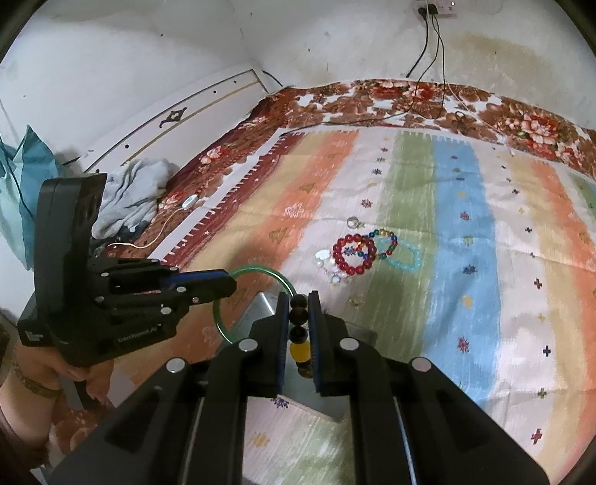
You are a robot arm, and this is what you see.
How far off is the spot at pixel (295, 328) from whoever took this picture?
a: 21cm
b: 11cm
b
How far off is the spot at pixel (345, 148) from whoever took this picture?
a: 122cm
b: 59cm
b
How far off is the spot at pixel (304, 88) from whoever took this picture?
a: 101cm
b: 389cm
c: 198cm
a
